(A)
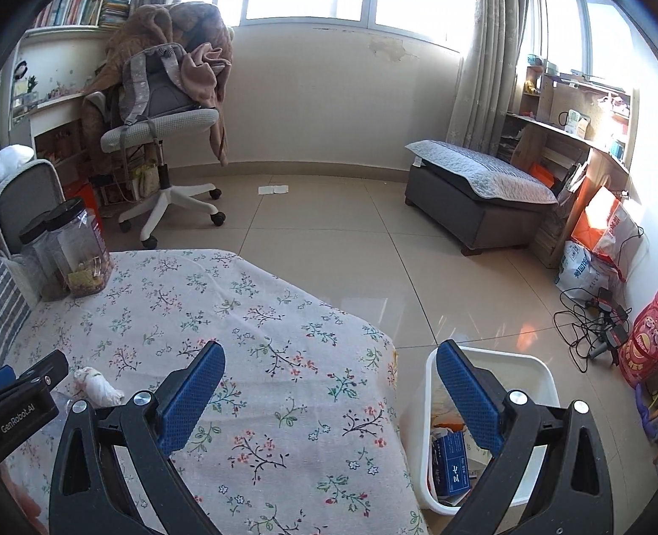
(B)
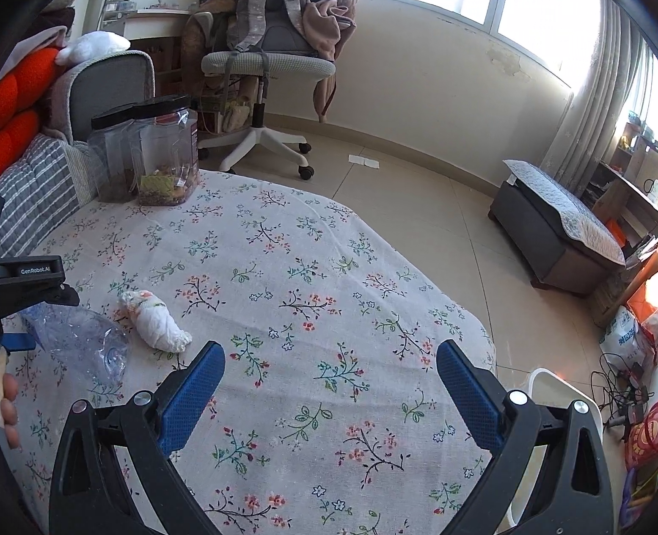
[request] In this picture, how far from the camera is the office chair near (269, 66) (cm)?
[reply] 61.7 cm
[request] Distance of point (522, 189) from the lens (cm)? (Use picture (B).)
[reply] 92.7 cm
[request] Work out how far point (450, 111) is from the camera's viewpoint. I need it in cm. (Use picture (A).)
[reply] 138.1 cm
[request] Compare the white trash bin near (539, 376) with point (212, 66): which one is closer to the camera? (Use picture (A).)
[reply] the white trash bin near (539, 376)
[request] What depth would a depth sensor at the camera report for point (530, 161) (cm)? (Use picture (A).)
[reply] 119.7 cm
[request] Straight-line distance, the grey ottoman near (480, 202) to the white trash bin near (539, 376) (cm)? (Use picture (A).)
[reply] 76.7 cm
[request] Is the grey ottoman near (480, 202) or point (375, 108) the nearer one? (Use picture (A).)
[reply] the grey ottoman near (480, 202)
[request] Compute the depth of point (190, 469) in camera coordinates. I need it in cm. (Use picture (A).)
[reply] 16.0 cm
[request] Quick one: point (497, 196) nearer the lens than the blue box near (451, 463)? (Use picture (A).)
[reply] no
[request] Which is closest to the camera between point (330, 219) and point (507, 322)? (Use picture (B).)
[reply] point (330, 219)
